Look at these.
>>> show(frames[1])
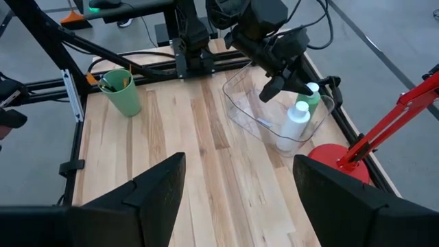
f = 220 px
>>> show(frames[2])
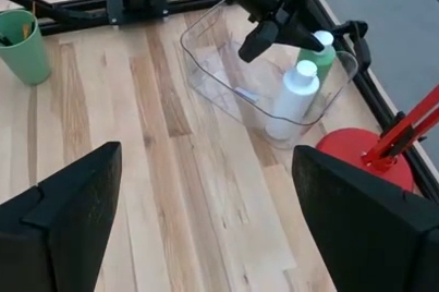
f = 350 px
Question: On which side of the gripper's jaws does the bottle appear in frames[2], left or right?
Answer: right

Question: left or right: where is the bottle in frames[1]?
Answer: right

